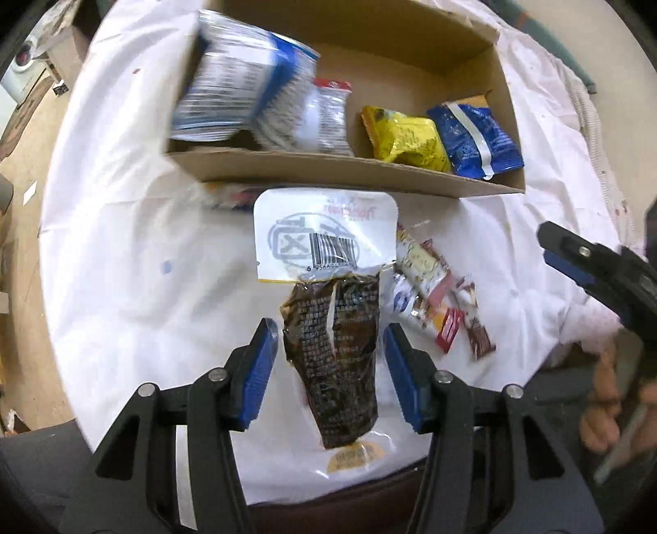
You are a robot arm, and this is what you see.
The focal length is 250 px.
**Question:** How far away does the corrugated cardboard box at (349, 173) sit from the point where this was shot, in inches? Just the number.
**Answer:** 6.9

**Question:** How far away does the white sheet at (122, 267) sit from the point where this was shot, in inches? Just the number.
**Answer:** 7.1

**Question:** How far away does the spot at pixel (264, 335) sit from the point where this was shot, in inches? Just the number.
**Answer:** 4.1

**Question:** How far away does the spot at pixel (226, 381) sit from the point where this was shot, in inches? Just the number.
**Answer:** 2.8

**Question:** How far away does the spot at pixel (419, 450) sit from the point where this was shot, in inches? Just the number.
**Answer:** 8.4

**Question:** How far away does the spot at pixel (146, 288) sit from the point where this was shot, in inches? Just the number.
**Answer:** 7.3

